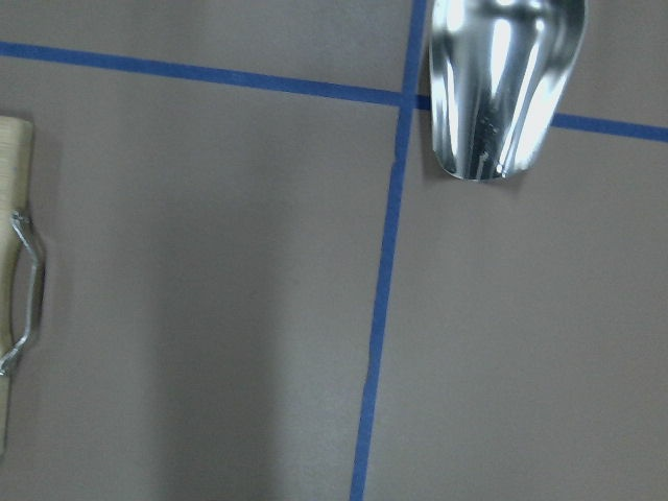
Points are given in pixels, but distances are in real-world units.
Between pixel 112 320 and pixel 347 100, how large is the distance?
23.0 cm

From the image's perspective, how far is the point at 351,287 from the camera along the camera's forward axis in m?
0.347

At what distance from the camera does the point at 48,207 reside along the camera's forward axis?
0.344 m

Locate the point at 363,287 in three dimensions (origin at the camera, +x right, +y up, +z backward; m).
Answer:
(0.020, -0.028, -0.347)

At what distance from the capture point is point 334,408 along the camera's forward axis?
1.149 feet

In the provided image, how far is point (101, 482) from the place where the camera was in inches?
13.86

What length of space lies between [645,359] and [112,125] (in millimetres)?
418

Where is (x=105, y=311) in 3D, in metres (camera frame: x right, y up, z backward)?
(-0.165, -0.045, -0.347)

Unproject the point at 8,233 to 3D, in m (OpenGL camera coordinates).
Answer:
(-0.224, 0.011, -0.331)

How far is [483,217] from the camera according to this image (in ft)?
1.129

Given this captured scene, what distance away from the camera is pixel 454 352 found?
13.72 inches

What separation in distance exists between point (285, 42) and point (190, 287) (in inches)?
7.34

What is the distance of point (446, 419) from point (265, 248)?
0.180 meters

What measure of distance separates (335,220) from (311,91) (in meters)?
0.093

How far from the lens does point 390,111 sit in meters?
0.341

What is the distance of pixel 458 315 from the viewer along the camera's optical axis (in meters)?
0.347

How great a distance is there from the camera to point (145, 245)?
0.345 m

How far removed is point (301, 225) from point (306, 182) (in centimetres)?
3.1

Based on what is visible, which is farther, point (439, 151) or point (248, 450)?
point (248, 450)

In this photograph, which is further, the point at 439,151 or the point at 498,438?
the point at 498,438
